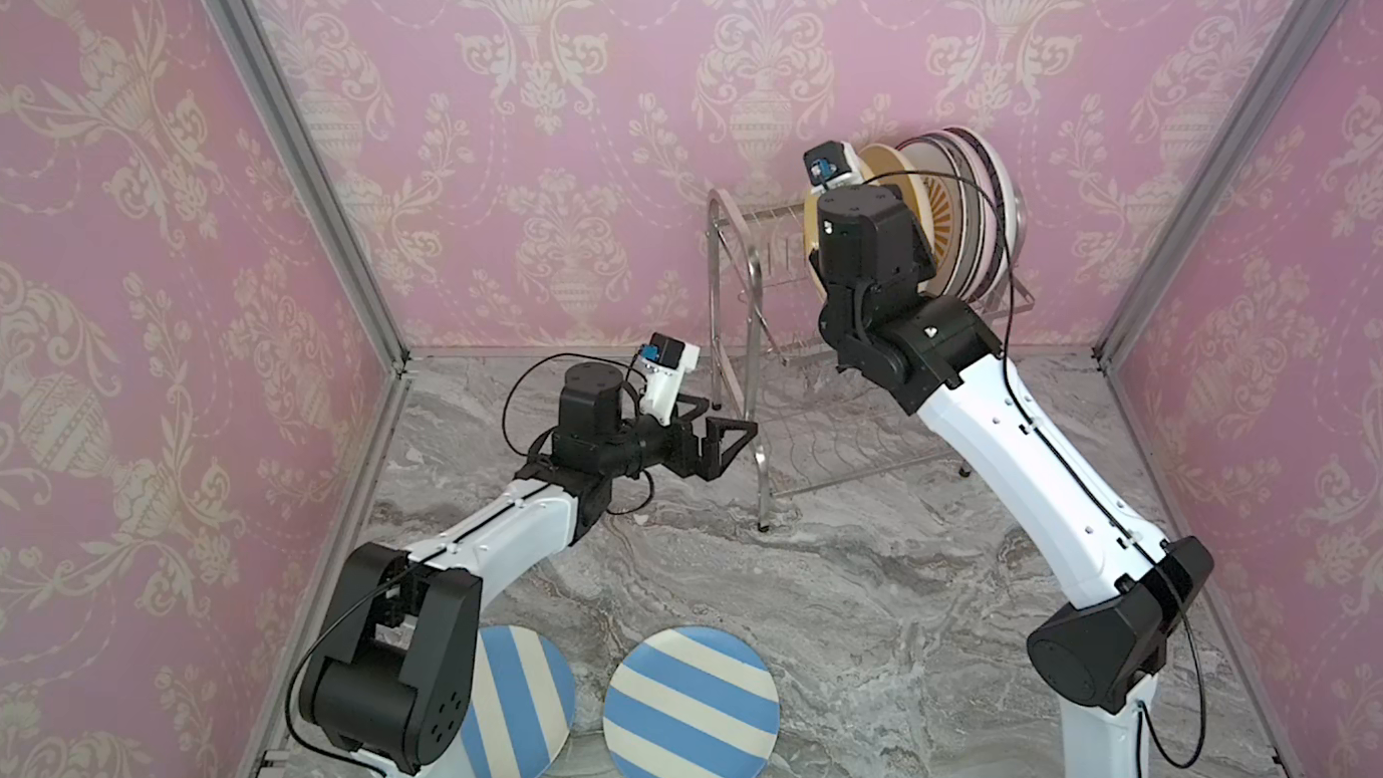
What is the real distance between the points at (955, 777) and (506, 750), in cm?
50.2
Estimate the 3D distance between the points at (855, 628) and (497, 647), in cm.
44.4
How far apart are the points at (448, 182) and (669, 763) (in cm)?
80.6
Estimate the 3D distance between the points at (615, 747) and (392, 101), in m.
0.83
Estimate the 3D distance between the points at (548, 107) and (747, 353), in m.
0.41
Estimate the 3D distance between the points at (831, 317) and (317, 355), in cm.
80.0
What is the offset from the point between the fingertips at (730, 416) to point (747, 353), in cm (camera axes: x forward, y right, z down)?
-1.9, 1.9, -7.2
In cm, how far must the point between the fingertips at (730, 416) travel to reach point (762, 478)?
11.0
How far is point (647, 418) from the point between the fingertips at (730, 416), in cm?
11.6
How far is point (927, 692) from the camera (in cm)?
88.2
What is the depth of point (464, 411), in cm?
116.9
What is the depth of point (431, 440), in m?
1.13
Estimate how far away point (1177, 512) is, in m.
1.10
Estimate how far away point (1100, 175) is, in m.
1.02
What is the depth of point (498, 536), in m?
0.58
